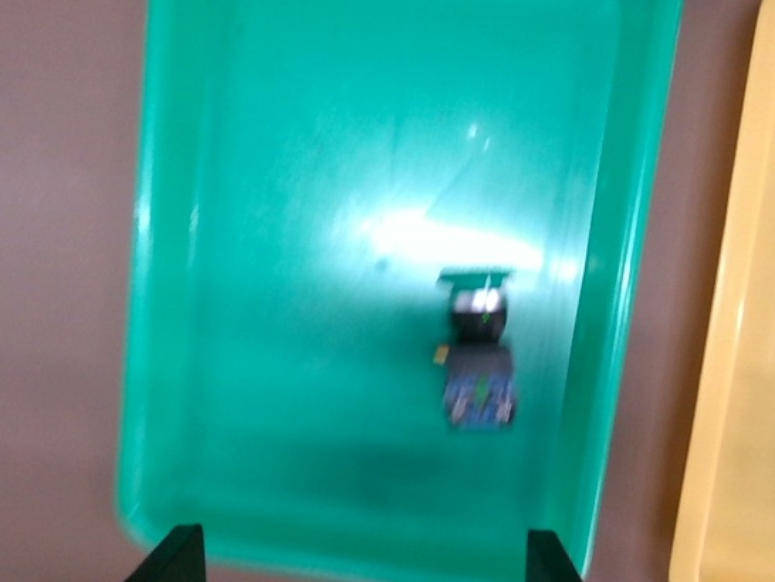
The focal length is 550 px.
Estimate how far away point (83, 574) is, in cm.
32.6
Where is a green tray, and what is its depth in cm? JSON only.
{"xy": [277, 169], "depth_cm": 29.3}
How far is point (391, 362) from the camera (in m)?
0.300
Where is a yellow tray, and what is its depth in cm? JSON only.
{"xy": [771, 283], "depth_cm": 28.0}
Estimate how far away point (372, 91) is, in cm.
28.5
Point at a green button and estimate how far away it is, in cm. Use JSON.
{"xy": [477, 355], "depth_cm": 26.6}
